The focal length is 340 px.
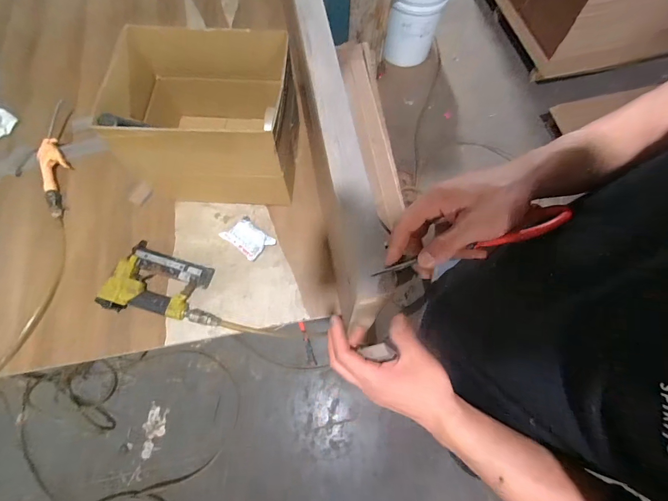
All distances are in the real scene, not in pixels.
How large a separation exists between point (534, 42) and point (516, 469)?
218.3 cm

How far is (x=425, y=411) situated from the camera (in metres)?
0.34

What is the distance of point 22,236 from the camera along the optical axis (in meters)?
0.84

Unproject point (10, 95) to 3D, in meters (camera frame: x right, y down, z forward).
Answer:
(-0.823, -0.395, 0.859)

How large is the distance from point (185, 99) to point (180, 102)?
0.02 metres

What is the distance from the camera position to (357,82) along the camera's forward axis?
973 millimetres

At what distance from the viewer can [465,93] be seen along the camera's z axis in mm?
1771

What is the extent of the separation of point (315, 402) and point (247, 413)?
0.28 m

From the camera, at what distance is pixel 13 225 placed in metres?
0.82

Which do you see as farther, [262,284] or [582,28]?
[582,28]

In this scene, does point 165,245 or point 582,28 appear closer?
point 165,245

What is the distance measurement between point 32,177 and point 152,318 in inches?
19.45

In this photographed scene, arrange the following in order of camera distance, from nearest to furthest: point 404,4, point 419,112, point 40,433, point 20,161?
point 20,161 → point 40,433 → point 404,4 → point 419,112

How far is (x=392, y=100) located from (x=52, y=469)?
77.47 inches

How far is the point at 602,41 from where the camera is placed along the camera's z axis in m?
1.66

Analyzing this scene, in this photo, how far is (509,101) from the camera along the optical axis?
5.823 feet

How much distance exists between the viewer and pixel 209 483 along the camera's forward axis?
1.20 meters

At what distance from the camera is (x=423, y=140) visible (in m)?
1.70

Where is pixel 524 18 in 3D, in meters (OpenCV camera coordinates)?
(0.991, -1.210, 1.757)

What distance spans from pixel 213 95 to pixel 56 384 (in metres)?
1.11

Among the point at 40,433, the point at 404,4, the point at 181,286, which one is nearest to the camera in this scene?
the point at 181,286

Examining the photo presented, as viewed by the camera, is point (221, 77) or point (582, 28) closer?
point (221, 77)

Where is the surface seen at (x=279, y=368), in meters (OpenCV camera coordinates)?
(-0.208, 0.448, 1.280)
